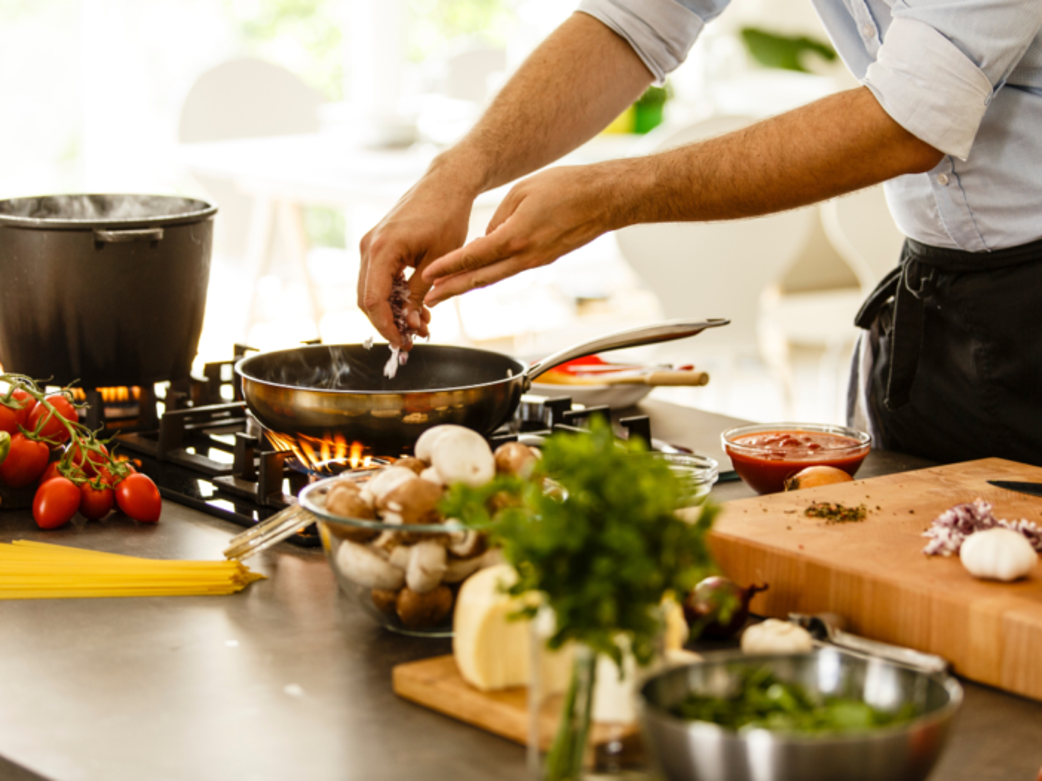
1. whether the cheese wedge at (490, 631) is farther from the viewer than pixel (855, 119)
no
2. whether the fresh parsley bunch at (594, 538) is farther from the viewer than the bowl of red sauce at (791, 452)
no
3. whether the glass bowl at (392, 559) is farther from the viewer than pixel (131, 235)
no
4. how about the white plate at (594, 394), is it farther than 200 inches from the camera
no
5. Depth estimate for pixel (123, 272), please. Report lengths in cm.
204.6
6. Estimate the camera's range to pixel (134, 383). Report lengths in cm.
211.7
